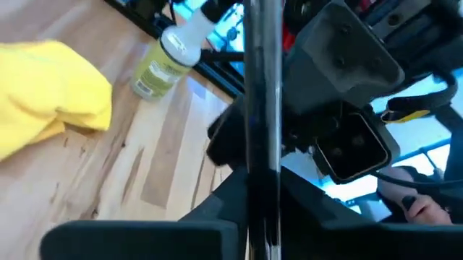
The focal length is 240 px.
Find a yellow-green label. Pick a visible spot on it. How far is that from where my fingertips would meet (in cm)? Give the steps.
Where the fingertips would meet: at (255, 173), depth ≈ 11.0 cm
Yellow-green label: at (160, 71), depth ≈ 37.5 cm
Forward = object depth − fingertip depth = 37.5 − 11.0 = 26.5 cm
Right of the fingertips ≈ -12.8 cm
Down from the fingertips ≈ -11.7 cm
Total distance = √(forward² + right² + down²) = √(26.5² + (-12.8)² + (-11.7)²) = 31.7 cm
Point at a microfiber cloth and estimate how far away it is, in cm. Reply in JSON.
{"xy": [55, 89], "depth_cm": 26.2}
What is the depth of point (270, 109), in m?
0.076
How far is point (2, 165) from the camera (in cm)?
24.1
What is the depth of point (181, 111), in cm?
47.0
